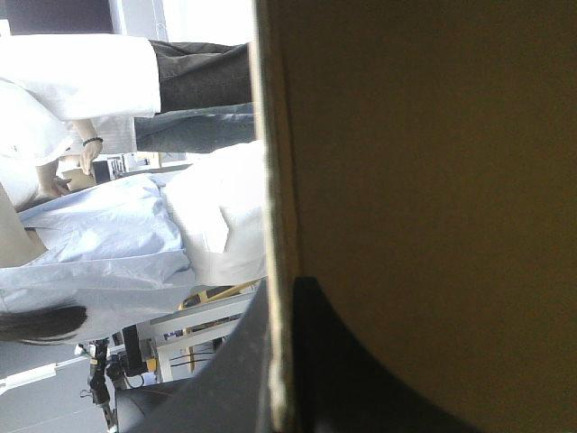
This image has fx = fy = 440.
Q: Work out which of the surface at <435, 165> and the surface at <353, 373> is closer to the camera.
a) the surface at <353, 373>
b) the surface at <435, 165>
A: a
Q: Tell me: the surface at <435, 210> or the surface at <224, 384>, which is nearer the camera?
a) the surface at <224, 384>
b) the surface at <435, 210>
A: a
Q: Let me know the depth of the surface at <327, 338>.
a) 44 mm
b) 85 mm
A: b
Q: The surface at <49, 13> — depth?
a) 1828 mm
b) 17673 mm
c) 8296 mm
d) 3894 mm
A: d
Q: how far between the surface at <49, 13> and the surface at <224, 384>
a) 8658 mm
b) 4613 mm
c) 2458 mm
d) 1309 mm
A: b
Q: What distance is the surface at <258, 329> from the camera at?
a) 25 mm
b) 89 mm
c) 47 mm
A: b
